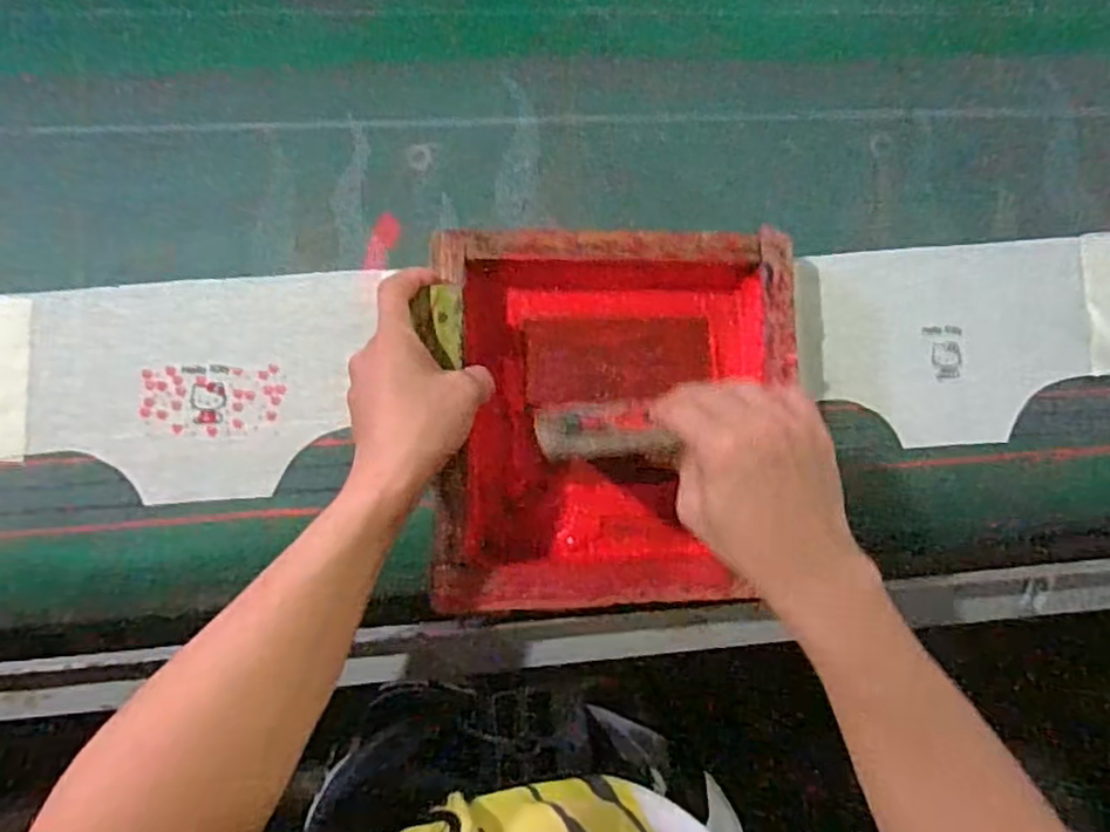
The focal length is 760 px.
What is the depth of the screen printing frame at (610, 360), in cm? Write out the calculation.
Edge pixels: (610, 232), (610, 610)
Physical size ≈ 27.0 cm
Size in pixels = 610 - 232 = 378 px
Distance from the camera = focal length × physical size / size in pixels = 760 × 27.0 / 378 = 54.3 cm
